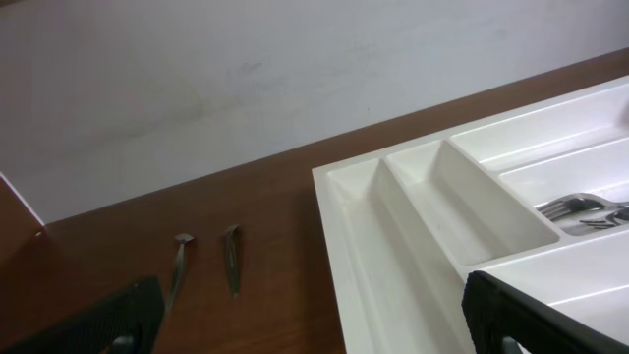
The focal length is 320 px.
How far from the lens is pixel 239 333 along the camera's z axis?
0.308m

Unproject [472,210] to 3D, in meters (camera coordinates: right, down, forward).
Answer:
(0.174, 0.037, 0.353)

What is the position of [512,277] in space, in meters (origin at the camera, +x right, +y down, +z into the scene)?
(0.144, 0.073, 0.232)

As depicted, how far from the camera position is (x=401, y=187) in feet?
1.159

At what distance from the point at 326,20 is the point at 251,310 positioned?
1.532 feet

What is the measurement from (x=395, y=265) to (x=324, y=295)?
7.9cm

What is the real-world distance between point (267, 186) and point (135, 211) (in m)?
0.269

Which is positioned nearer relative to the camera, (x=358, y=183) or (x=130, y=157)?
(x=358, y=183)

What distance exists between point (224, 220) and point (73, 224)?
1.222 ft

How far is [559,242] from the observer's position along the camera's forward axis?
0.229 metres

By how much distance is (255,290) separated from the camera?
0.350 meters

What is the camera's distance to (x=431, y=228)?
0.944 feet

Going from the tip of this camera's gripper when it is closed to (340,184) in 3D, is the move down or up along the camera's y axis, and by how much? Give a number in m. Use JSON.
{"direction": "up", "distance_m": 0.025}

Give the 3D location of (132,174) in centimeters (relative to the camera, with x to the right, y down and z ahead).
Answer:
(-36.9, -0.7, 63.7)

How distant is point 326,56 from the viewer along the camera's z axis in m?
0.570

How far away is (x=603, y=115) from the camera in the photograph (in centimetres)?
40.2

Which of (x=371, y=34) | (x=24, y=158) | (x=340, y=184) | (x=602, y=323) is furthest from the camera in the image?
(x=24, y=158)

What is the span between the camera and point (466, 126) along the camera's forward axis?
411mm

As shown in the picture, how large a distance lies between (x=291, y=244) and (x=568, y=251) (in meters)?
0.276

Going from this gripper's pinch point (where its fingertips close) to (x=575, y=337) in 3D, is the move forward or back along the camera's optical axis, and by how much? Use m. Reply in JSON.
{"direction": "back", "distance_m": 0.037}

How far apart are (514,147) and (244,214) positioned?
389 mm

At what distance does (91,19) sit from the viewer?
1.680 feet

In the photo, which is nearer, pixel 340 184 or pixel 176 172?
pixel 340 184

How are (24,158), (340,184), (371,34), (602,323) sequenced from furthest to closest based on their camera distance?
(24,158)
(371,34)
(340,184)
(602,323)

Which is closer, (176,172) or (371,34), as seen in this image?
(371,34)

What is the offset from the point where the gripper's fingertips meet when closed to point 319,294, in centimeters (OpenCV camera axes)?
(0.5, 8.4, 22.7)

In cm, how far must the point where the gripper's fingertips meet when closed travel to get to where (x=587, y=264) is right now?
24.2
